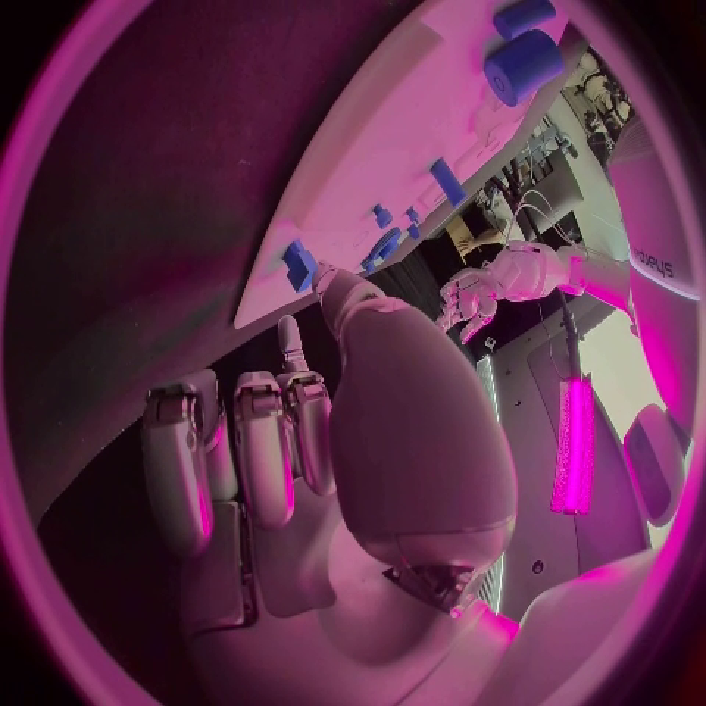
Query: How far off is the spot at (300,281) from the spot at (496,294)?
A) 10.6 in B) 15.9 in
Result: B
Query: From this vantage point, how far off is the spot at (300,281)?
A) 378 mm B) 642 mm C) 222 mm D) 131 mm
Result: D
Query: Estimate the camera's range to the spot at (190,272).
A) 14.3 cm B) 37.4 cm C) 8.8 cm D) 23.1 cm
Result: C
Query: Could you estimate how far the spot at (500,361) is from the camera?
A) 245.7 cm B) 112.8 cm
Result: A
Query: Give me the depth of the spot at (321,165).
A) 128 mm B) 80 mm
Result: B
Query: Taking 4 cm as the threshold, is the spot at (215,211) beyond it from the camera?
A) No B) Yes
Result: B
